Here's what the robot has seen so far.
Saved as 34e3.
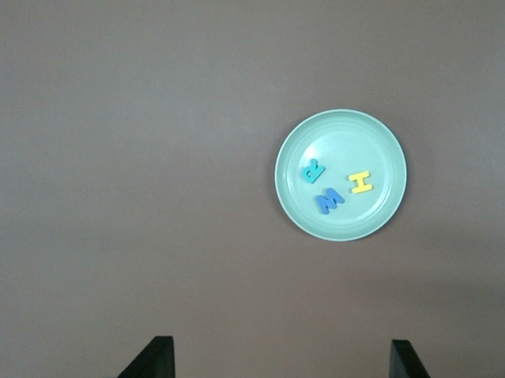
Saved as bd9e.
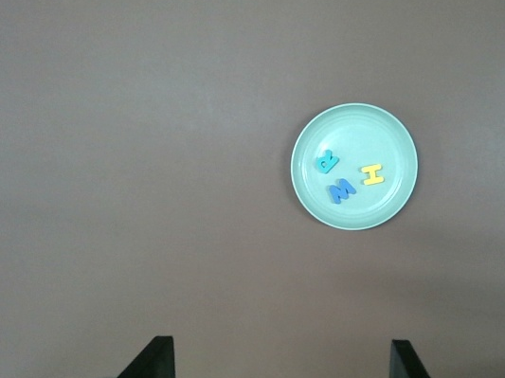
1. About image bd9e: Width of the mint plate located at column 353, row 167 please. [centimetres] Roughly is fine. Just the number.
20
